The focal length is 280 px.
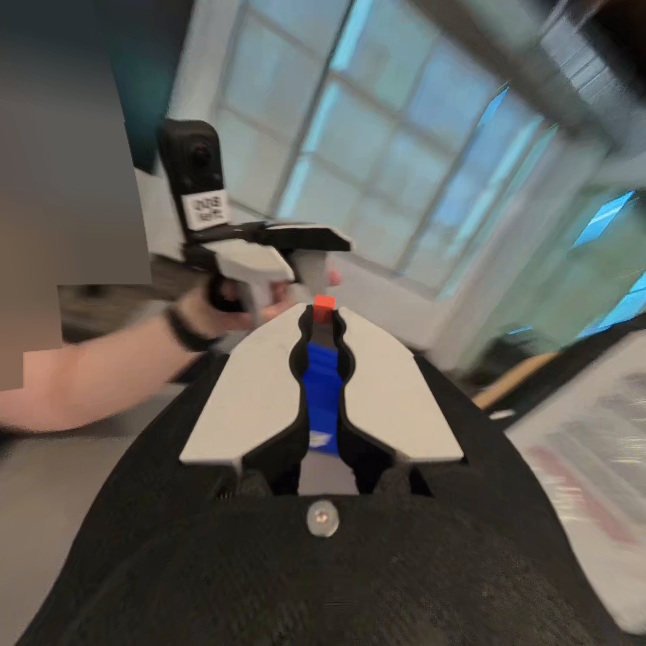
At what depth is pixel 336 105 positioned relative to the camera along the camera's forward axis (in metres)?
2.474

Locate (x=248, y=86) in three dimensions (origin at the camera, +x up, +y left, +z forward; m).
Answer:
(1.952, 0.608, 2.313)

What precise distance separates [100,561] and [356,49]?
3272mm

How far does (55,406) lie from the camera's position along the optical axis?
1.068 feet

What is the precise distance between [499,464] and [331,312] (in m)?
0.087

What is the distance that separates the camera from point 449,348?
3426 millimetres

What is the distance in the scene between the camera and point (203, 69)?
7.117 feet

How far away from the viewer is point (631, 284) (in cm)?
399.6

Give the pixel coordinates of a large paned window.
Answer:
(383, 133)

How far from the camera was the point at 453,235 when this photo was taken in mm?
3198

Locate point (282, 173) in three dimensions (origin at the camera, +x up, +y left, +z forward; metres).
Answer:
(1.408, 0.372, 2.628)

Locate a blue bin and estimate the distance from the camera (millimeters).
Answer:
(323,390), 673 millimeters

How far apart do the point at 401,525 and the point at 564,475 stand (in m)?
0.450

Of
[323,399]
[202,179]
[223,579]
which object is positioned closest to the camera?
[223,579]

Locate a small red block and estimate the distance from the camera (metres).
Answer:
[324,306], 0.131 metres

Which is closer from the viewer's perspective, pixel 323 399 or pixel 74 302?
pixel 323 399

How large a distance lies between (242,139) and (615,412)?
9.601ft

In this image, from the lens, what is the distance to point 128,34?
97.9cm

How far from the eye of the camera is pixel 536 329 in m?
4.034
